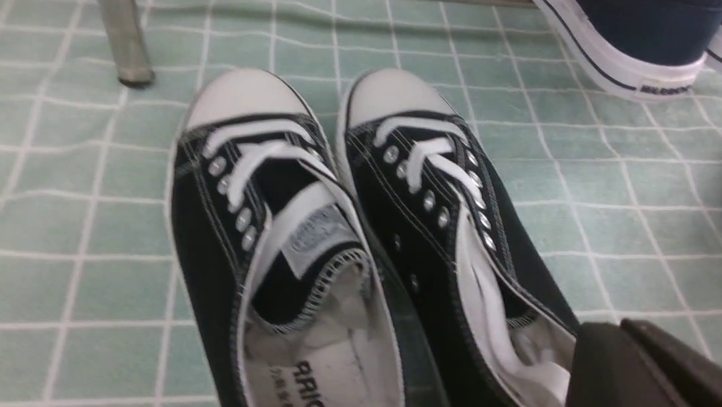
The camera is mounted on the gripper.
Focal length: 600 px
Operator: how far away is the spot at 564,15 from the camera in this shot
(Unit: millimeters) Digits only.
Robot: 374
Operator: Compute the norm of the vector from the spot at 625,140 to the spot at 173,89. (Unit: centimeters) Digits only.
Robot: 32.5
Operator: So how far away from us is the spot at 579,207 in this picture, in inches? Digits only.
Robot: 15.3
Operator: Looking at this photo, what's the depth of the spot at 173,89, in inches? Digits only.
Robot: 16.6
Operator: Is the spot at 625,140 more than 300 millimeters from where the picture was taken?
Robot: Yes.
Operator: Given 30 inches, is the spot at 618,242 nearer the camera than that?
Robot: Yes.
